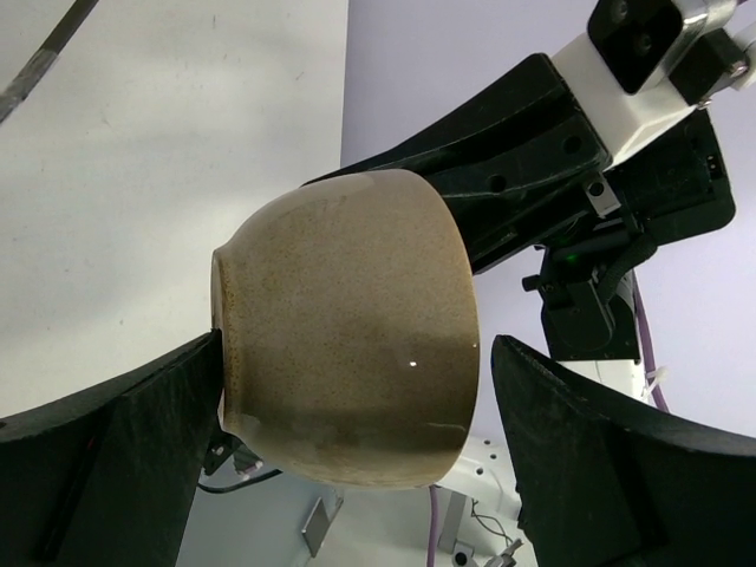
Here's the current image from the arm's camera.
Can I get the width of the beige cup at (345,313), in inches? 2.7 inches
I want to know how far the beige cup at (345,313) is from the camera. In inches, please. 4.8 inches
